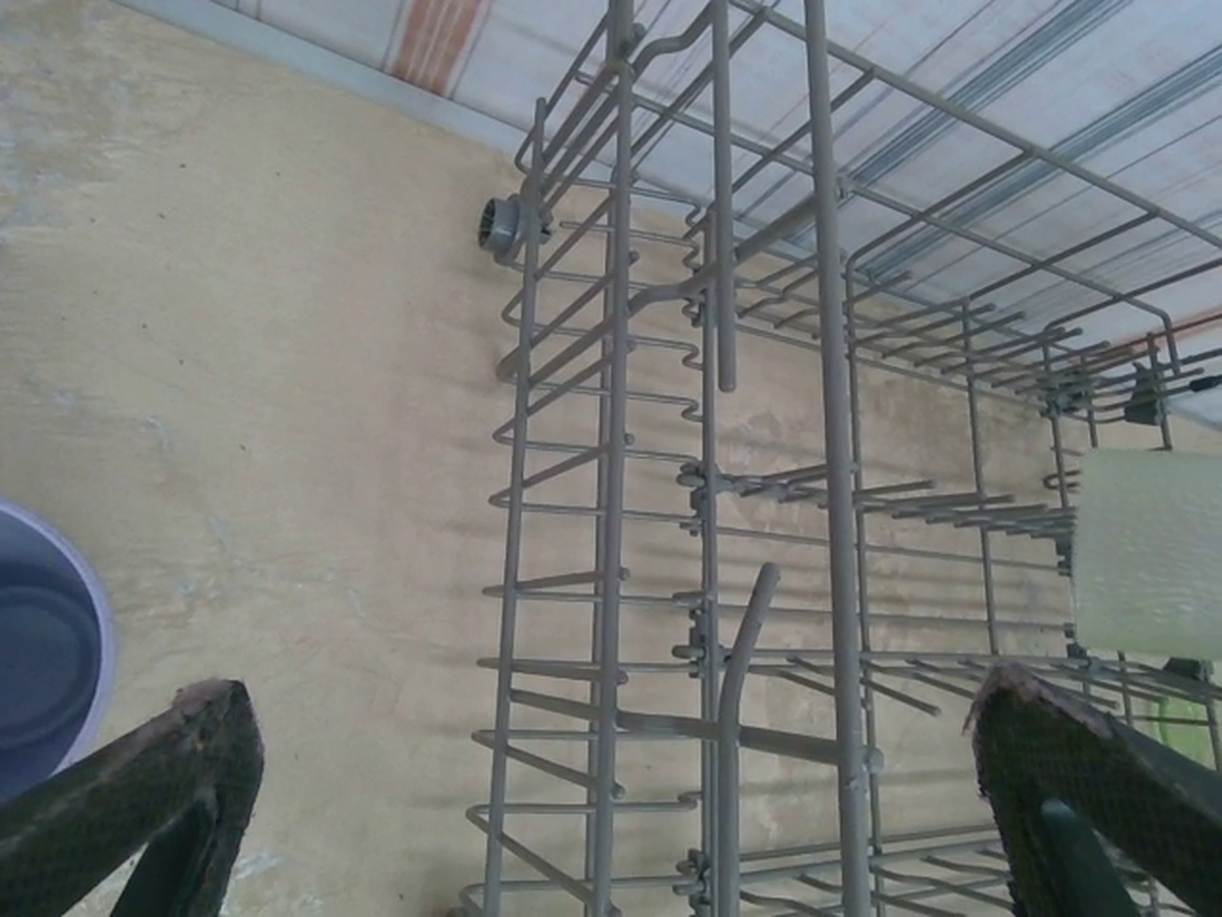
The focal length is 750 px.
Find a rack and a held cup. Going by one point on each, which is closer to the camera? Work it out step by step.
Rack: at (611, 478), depth: about 21.6 cm
Held cup: at (1146, 554), depth: about 26.8 cm
Compare the depths: 21.6 < 26.8
Answer: rack
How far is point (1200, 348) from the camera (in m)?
0.64
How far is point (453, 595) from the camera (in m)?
0.35
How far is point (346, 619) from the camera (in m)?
0.33
